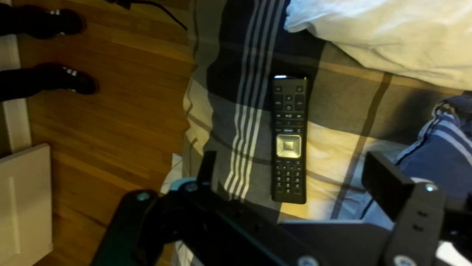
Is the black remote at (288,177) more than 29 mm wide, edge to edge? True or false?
True.
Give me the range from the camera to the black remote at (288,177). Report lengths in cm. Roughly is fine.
38
